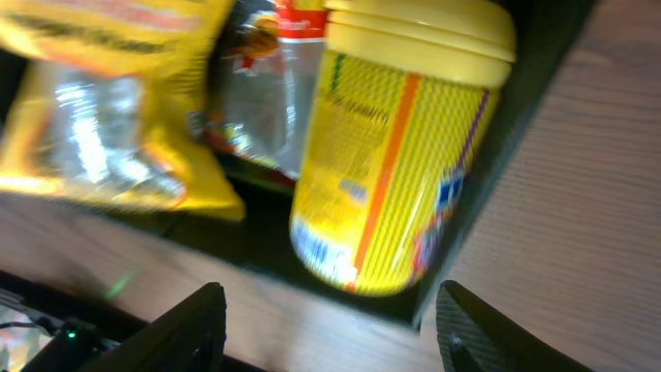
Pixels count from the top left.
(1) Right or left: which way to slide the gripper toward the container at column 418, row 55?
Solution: right
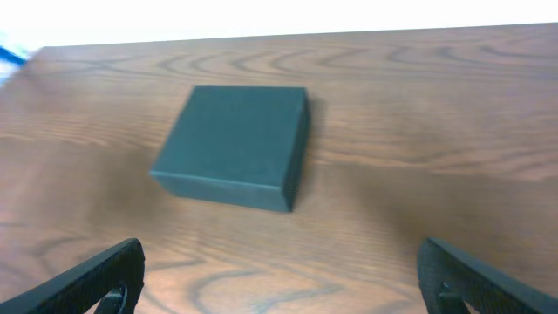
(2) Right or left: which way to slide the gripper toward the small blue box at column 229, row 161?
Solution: left
